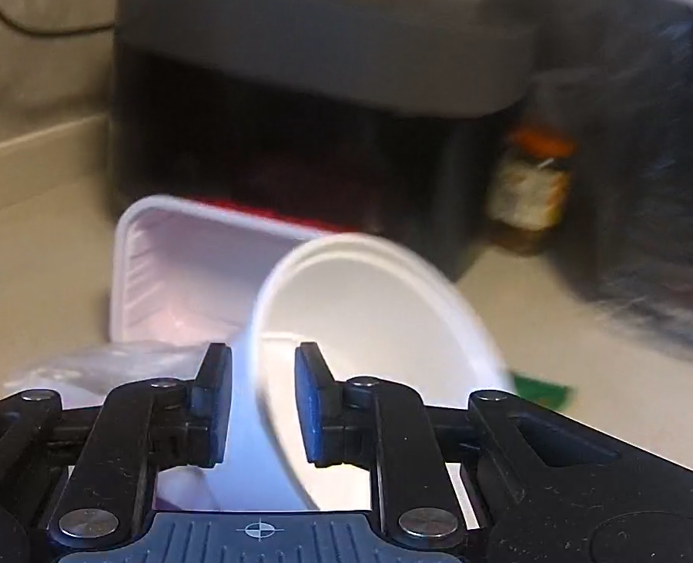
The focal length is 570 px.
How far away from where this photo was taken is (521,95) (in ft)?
1.229

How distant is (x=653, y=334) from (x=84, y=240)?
0.485m

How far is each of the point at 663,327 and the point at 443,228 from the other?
22.7cm

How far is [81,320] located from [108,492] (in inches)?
12.93

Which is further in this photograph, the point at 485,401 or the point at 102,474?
the point at 485,401

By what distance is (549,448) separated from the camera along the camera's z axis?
8.7 cm

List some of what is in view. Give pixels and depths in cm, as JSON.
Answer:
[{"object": "white plastic tray", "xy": [179, 263], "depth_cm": 33.7}, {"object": "dark rice cooker", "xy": [318, 94], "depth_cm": 31.1}, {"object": "white foam bowl", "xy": [379, 317], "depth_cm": 26.5}]

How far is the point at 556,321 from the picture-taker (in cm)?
45.3

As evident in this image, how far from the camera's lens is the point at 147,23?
1.121 feet

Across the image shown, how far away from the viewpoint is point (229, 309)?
0.344 metres

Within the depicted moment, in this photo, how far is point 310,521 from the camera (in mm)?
65

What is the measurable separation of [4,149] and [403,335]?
0.400 m

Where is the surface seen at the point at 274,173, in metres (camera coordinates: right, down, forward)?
(-0.044, -0.066, 0.348)

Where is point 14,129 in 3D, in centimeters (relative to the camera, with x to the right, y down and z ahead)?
(-30.5, -13.6, 45.2)

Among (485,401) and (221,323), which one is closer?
(485,401)

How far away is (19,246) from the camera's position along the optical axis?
414mm

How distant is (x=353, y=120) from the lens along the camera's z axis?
0.317 metres

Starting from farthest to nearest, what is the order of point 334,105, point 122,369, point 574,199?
point 574,199 → point 334,105 → point 122,369
